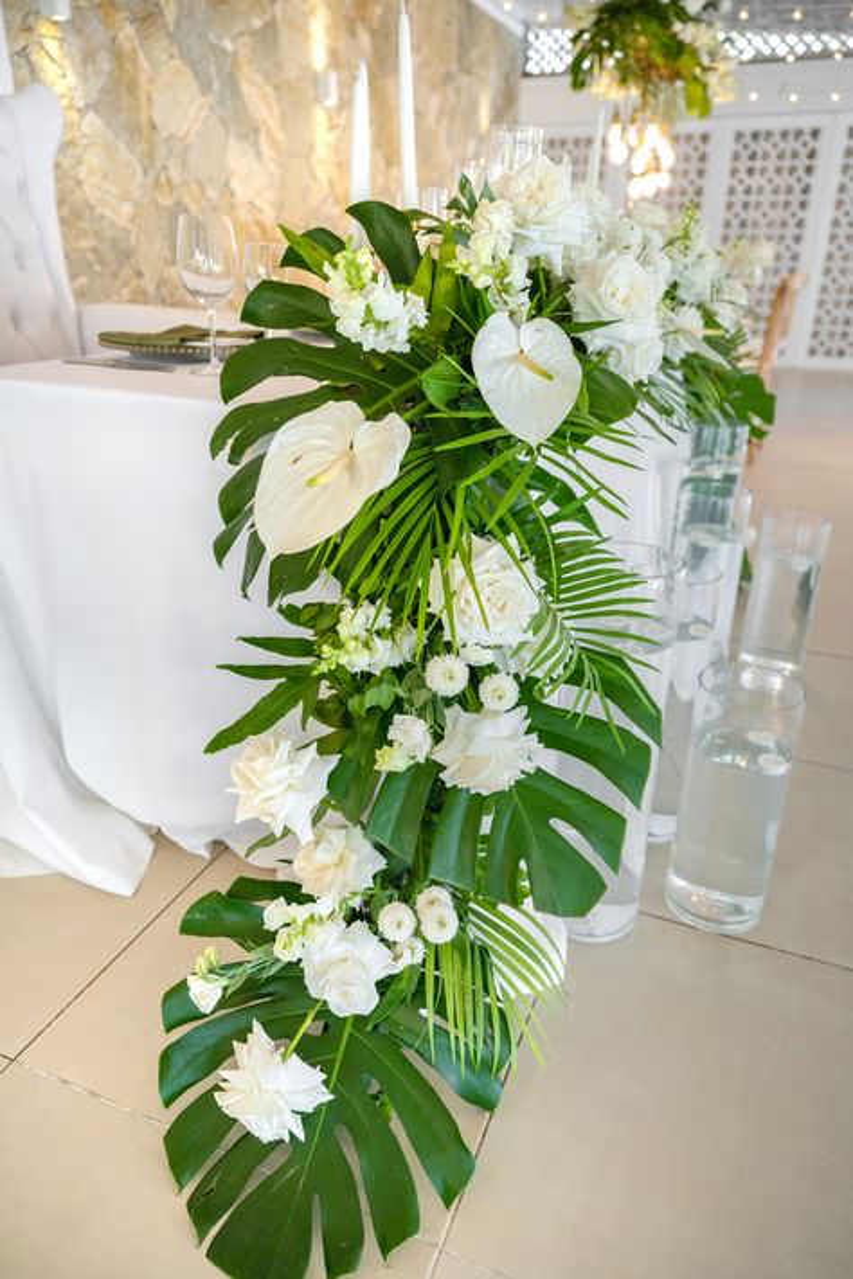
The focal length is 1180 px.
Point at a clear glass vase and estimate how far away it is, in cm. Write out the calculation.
Location: (654, 679)
Edges: (603, 941), (657, 549)
Span in pixels = √((657 − 603)² + (941 − 549)²) = 396 px
Physical span ≈ 45.5 cm
Depth = focal length × physical span / span in pixels = 1180 × 45.5 / 396 = 135.6 cm
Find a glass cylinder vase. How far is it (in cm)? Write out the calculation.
Location: (735, 796)
Edges: (709, 929), (756, 666)
Span in pixels = √((756 − 709)² + (929 − 666)²) = 267 px
Physical span ≈ 32.3 cm
Depth = focal length × physical span / span in pixels = 1180 × 32.3 / 267 = 142.7 cm
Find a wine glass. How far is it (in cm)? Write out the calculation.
Location: (207, 268)
Edges: (204, 214), (215, 373)
Span in pixels = √((215 − 204)² + (373 − 214)²) = 159 px
Physical span ≈ 19.2 cm
Depth = focal length × physical span / span in pixels = 1180 × 19.2 / 159 = 142.5 cm
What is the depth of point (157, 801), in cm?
154.7
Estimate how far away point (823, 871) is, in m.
1.572
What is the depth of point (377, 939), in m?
1.109
